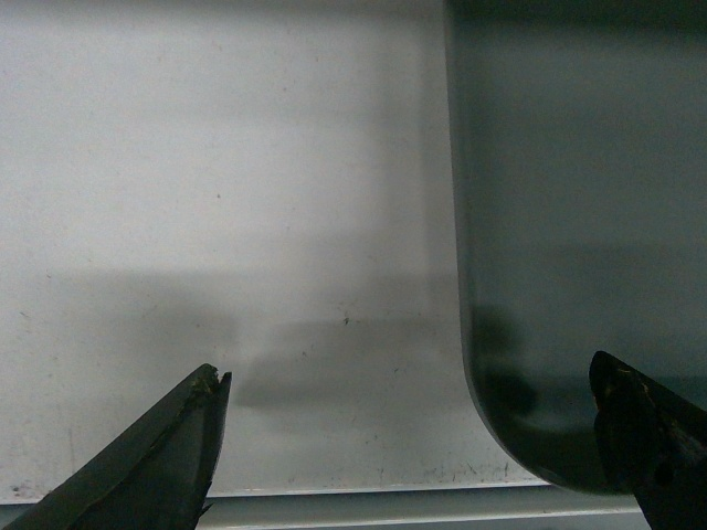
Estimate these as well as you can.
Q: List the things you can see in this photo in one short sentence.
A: Two dark gripper fingers, a pale scuffed flat surface, and a smooth grey area with a rounded corner beside it.
Q: So how far away from us is the point located at 574,221 in this picture? Tell me briefly.
A: Around 0.119 meters.
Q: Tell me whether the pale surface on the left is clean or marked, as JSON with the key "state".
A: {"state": "marked"}
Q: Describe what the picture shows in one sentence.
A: Two dark gripper fingers reach in from the bottom corners over a pale, speckled surface that meets a darker, glossy grey area with a rounded corner on the right.
